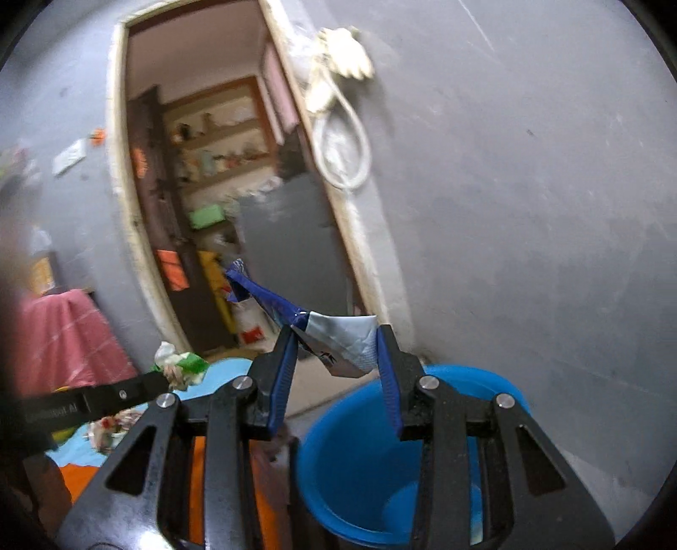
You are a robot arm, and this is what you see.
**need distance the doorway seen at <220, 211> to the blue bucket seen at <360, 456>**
71.9 inches.

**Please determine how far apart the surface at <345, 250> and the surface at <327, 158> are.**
13.2 inches.

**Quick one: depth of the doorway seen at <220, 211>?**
69.1 inches.

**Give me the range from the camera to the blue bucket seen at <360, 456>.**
12.7 inches.

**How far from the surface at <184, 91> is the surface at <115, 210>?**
66.1 inches.

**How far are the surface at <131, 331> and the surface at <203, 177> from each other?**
59.4 inches.

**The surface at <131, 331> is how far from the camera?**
26.1 inches.

